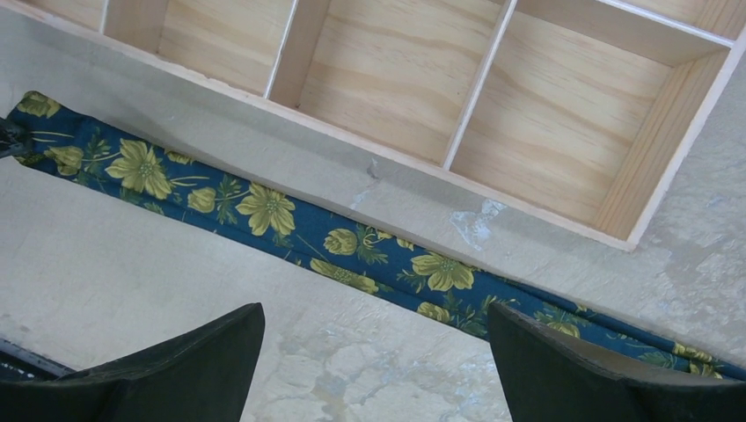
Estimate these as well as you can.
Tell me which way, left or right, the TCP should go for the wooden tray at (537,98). Confirmed: right.
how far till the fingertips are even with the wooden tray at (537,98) Roughly 14.4 cm ahead of the tips.
